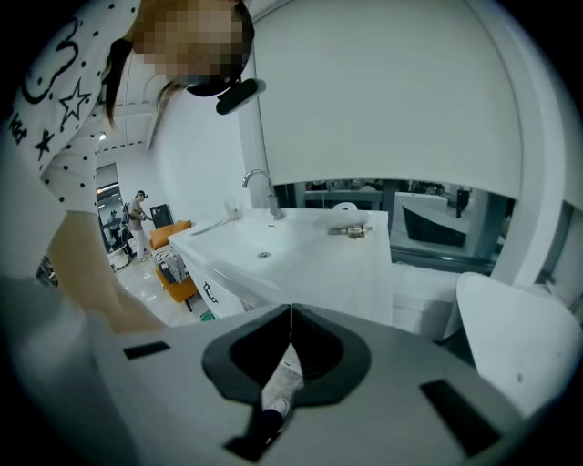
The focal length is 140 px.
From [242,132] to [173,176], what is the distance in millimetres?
1705

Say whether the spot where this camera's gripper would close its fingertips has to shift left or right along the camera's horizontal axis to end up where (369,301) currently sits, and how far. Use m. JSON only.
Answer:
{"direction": "right", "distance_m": 0.124}

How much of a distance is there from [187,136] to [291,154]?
1.235 m

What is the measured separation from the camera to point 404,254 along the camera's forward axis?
0.772 meters

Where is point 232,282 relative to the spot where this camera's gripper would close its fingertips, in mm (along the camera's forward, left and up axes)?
(159, 120, -49)

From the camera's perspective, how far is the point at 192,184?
1256mm

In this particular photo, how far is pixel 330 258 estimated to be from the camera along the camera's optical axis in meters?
0.340

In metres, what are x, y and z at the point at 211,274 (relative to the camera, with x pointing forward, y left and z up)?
(0.327, 0.217, -0.107)

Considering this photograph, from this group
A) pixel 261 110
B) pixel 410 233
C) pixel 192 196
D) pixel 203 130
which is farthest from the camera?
pixel 192 196

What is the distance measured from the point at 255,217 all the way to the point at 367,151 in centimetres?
71.1

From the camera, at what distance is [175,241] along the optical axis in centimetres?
53.7

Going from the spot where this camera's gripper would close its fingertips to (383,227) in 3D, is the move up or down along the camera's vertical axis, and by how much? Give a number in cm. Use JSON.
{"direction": "up", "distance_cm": 7.5}

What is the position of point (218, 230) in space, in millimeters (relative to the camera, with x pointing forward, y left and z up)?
(752, 444, 20)

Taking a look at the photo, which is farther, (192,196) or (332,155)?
(192,196)

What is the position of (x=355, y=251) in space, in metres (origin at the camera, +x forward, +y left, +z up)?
(0.348, -0.167, -0.047)

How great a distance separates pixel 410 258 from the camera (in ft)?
2.386

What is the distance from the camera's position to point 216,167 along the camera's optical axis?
928 millimetres

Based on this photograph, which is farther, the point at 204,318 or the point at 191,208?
the point at 191,208

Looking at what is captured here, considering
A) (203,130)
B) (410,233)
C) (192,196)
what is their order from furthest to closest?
1. (192,196)
2. (410,233)
3. (203,130)

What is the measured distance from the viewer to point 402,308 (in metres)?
0.573

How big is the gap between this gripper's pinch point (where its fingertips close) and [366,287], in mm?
178

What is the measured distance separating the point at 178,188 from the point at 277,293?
2233mm

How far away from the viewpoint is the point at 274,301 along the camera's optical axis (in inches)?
8.06

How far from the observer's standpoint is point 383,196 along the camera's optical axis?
0.638 meters

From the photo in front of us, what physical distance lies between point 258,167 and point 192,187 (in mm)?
976

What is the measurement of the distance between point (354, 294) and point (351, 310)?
0.037 meters
